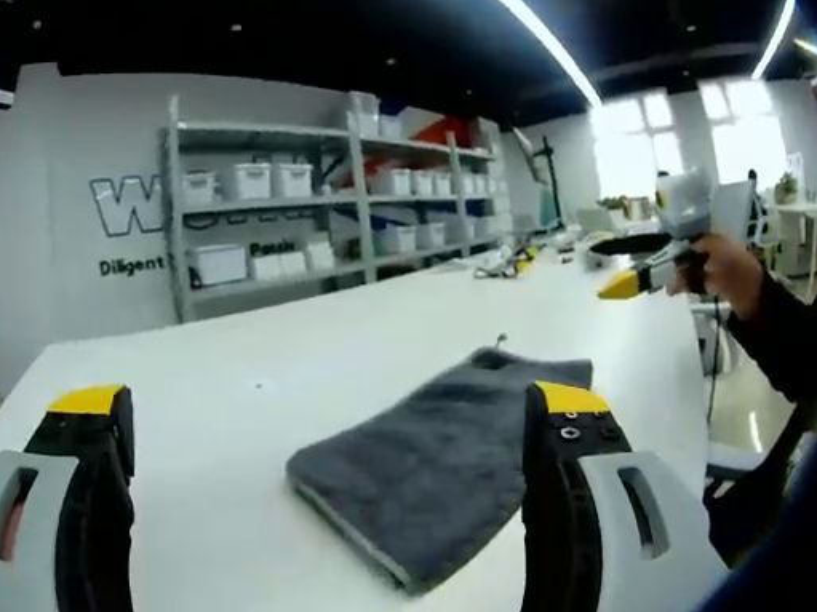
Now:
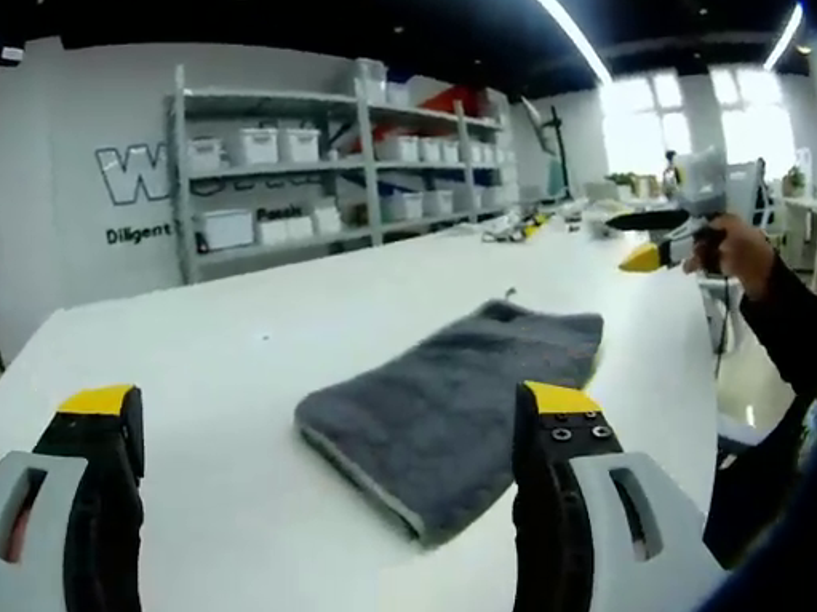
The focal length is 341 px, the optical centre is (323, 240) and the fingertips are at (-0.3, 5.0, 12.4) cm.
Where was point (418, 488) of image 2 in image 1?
[406, 543]
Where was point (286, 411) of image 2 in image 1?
[278, 464]
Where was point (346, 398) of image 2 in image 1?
[335, 454]
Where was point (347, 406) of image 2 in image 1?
[337, 462]
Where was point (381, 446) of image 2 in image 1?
[370, 503]
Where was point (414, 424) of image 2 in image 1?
[406, 480]
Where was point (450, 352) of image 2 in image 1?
[441, 404]
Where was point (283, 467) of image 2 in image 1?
[274, 521]
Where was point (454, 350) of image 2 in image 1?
[446, 403]
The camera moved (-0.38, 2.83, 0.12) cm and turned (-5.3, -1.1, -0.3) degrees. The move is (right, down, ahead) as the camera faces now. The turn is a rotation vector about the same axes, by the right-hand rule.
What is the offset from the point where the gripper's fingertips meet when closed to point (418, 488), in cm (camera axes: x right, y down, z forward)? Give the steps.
Same point in image 1: (406, 543)
Lens distortion: too large to triangulate
Depth by eye ~ 16.6 cm
Right of the camera ~ 5.9 cm
Down from the camera ~ 15.7 cm
Offset = (right, down, depth) - fingertips = (5.9, 15.7, 16.6) - (-0.3, 5.0, 12.4) = (6.2, 10.7, 4.2) cm
Between the fingers? no
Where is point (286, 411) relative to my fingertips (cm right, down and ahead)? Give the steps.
Same point in image 1: (278, 464)
Lens distortion: too large to triangulate
Depth by eye ~ 31.0 cm
Right of the camera ~ -3.7 cm
Down from the camera ~ 17.2 cm
Offset = (right, down, depth) - fingertips = (-3.7, 17.2, 31.0) - (-0.3, 5.0, 12.4) = (-3.4, 12.2, 18.6) cm
Between the fingers? no
